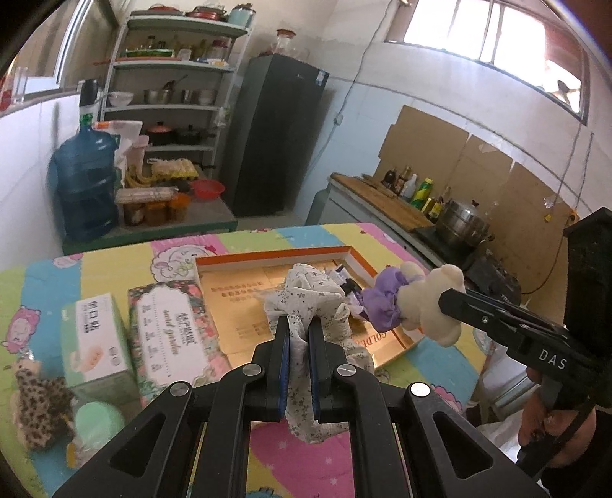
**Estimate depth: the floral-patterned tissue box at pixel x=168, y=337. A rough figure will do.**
Roughly 0.18 meters from the viewpoint.

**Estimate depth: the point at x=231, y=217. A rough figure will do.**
Roughly 1.04 meters from the viewpoint.

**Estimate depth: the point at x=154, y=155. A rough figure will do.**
Roughly 1.50 meters from the viewpoint.

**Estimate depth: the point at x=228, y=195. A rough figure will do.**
Roughly 2.02 meters from the viewpoint.

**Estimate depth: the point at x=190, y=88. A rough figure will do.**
Roughly 1.46 meters from the viewpoint.

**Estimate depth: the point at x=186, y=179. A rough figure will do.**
Roughly 1.20 meters from the viewpoint.

